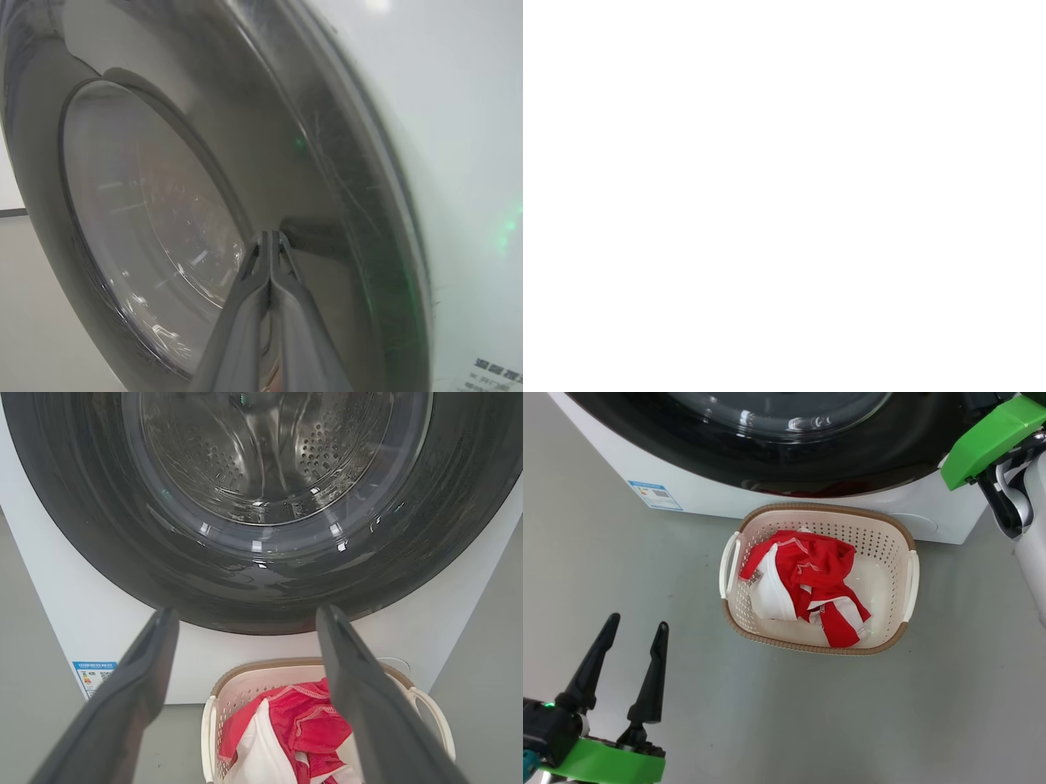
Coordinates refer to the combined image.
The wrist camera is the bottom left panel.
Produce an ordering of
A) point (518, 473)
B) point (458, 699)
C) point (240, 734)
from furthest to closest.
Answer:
point (458, 699) → point (240, 734) → point (518, 473)

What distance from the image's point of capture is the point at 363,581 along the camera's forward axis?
44.1cm

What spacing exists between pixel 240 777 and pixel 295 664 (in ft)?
0.575

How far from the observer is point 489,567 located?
0.438 metres

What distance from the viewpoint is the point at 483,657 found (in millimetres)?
831

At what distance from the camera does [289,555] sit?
0.449 m

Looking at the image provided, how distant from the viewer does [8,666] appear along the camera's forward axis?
625mm

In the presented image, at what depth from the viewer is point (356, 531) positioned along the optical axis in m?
0.437

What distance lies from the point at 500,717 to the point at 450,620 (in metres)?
0.370

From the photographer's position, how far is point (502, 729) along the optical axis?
681 mm

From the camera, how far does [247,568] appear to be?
441mm

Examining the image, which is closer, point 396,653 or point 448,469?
point 448,469

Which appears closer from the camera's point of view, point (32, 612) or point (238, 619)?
point (238, 619)

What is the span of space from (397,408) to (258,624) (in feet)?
0.952

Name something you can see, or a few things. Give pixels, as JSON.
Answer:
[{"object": "basket", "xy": [233, 675]}, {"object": "door", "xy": [75, 489]}]

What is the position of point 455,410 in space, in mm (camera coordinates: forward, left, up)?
(345, -191, 175)

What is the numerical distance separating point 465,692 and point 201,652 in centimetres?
56.2

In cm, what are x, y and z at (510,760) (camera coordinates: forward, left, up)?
(63.1, -44.5, -30.8)
